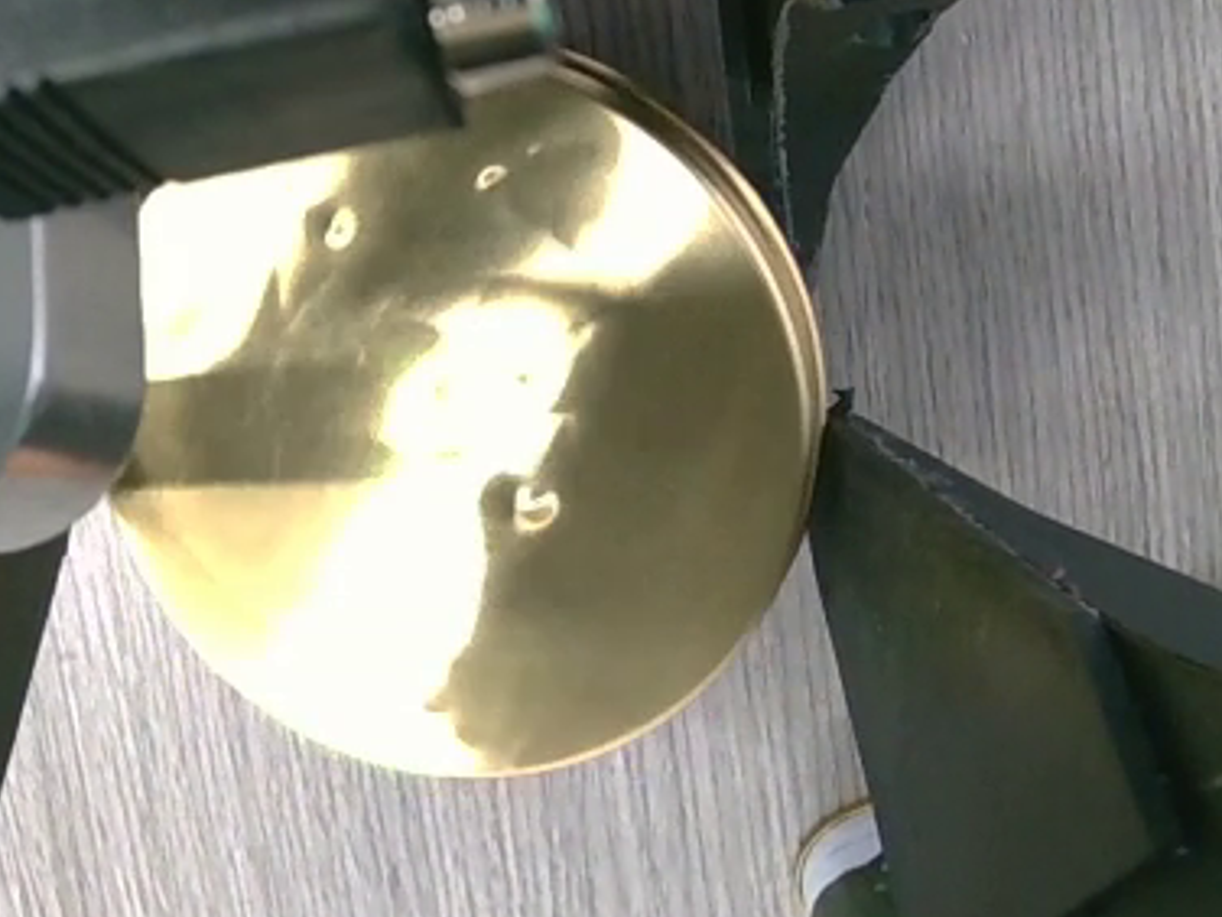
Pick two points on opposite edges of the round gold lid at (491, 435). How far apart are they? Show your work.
True span ≈ 8.1 cm
Edge pixels: (135, 548), (814, 333)
Apparent span = √((814 − 135)² + (548 − 333)²) = 712 px
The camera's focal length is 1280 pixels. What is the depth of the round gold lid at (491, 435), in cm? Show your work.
Distance = focal length × true span ÷ apparent span = 1280 × 8.1 ÷ 712 = 14.6 cm
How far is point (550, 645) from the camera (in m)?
0.14
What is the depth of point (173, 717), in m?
0.23
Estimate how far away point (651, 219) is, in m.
0.13
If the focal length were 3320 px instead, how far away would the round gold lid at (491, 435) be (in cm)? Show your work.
Distance = focal length × true span ÷ apparent span = 3320 × 8.1 ÷ 712 = 37.8 cm
